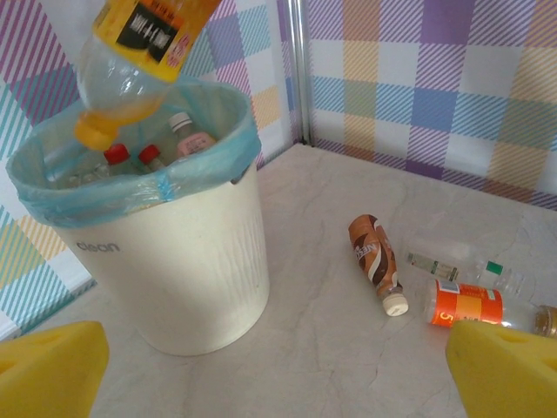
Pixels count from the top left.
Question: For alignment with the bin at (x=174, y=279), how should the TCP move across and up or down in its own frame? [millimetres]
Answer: In the gripper's own frame, pointing the fingers straight at the bin at (x=174, y=279) calls for a shift of 107 millimetres left and 155 millimetres down.

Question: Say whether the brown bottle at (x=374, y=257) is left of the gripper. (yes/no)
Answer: no

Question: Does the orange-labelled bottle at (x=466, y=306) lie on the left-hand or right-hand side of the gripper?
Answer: It's right for the orange-labelled bottle at (x=466, y=306).

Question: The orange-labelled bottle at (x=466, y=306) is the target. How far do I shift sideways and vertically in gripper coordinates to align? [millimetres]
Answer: Move the gripper 237 millimetres right and 219 millimetres down.

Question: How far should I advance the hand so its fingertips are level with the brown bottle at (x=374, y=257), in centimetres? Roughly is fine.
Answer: 36 centimetres.

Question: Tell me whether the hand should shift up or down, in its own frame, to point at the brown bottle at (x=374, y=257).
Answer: In the gripper's frame, pointing straight at the brown bottle at (x=374, y=257) requires the gripper to move down.

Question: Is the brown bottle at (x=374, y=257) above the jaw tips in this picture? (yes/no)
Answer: Yes.

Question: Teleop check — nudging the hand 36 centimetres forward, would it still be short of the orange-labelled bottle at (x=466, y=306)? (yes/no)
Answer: no

